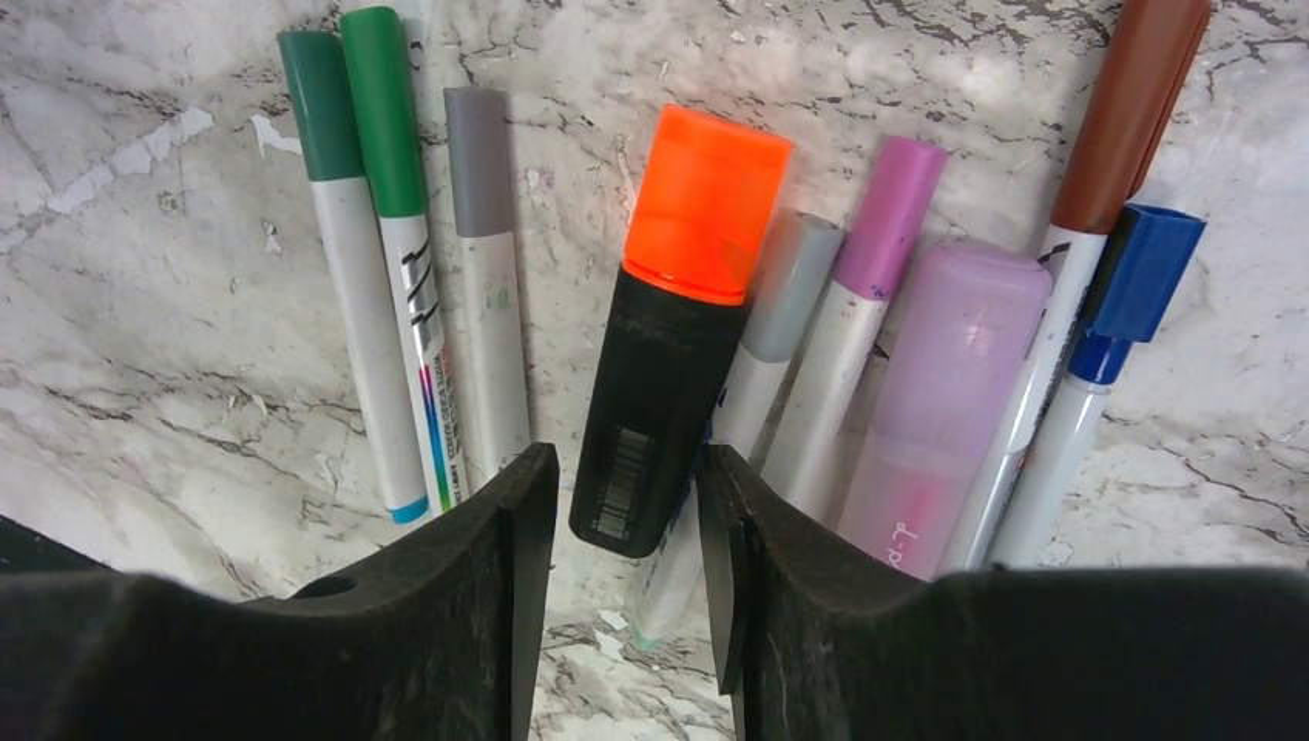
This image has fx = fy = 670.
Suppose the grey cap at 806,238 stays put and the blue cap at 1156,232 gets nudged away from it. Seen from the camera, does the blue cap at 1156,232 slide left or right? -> Right.
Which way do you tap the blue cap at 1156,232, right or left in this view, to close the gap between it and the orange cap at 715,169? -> Left.
